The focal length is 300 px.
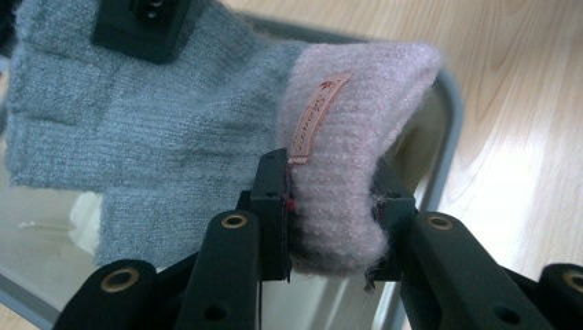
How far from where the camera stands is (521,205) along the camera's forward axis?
0.652ft

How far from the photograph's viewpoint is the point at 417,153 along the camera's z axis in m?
0.198

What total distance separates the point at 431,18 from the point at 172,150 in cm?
24.9

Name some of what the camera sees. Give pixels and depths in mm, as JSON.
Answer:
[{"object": "pink cuff", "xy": [344, 171], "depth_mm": 84}]

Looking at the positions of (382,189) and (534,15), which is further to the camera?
(534,15)

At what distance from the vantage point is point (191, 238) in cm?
11.5

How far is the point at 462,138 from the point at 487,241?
0.243 ft

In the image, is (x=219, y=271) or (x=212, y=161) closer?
(x=219, y=271)

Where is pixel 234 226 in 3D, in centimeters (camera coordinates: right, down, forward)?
(-1.3, 1.4, 6.9)

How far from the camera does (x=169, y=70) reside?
11.9cm

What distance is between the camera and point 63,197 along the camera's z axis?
0.799 feet

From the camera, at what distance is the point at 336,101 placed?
0.095 meters

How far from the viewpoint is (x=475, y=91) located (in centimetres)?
22.9

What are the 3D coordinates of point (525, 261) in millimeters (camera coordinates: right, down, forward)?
(149, 61, 188)

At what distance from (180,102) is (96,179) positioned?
0.140 feet

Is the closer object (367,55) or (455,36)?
(367,55)

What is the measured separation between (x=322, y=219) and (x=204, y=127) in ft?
0.202

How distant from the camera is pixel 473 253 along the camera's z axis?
0.061 m
